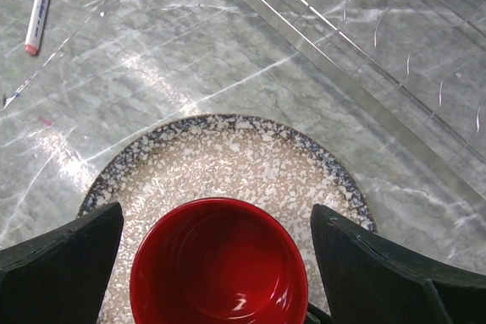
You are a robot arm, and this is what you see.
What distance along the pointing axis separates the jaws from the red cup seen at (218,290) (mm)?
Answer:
22 mm
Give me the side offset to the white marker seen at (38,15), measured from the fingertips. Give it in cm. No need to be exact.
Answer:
left: 20 cm
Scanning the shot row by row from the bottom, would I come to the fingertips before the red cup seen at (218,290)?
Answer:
no
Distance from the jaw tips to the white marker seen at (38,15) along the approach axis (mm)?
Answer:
273 mm
